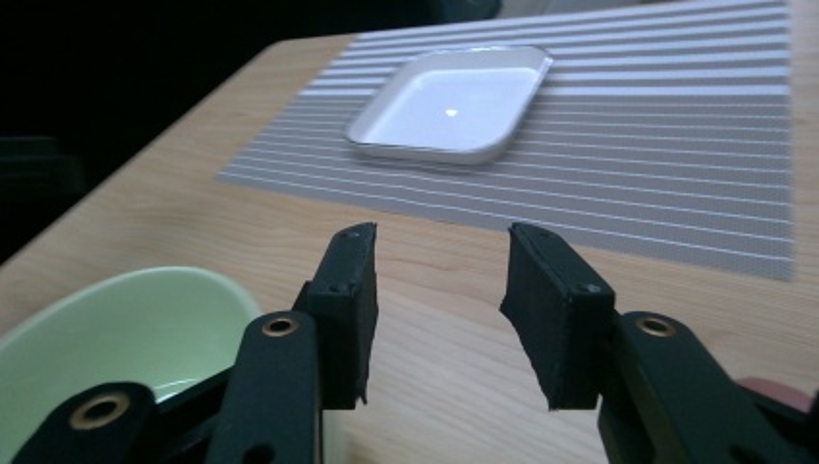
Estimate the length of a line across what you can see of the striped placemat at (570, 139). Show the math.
Real size ≈ 44.3 cm
Endpoints: (254, 139), (789, 139)
Size in pixels = 789 - 254 = 535 px
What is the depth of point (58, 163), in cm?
25.0
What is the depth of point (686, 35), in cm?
34.2
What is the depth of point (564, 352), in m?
0.076
